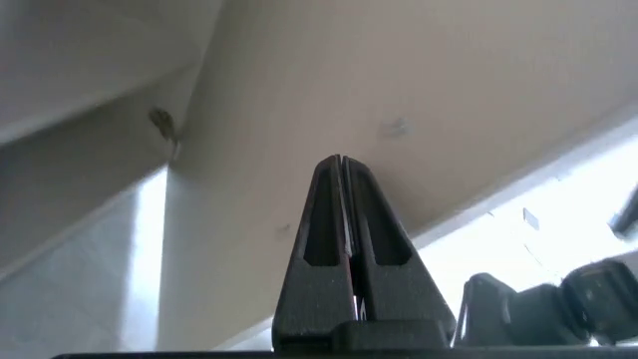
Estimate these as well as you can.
How far does the camera sit from point (117, 150)?
Options: 62.9 cm | 34.6 cm | 114.3 cm
=> 62.9 cm
How far does the camera sit from point (208, 33)?
Options: 101.7 cm | 47.7 cm | 217.0 cm
=> 47.7 cm
How far does the camera sit from point (106, 245)?
Options: 35.2 cm | 64.2 cm | 19.3 cm
=> 64.2 cm
How far does the camera sit from point (73, 92)?
Options: 55.4 cm | 34.7 cm
=> 34.7 cm
How far does the camera sit from point (22, 331)?
Options: 51.8 cm | 94.5 cm
=> 51.8 cm
